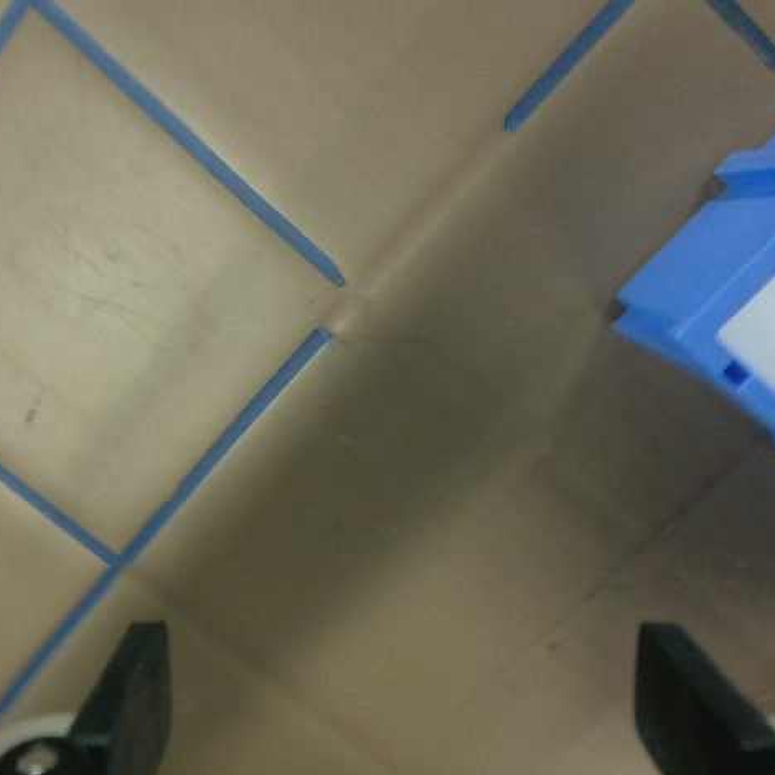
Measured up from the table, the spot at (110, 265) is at 0.0 in.
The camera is 17.7 in above the table.
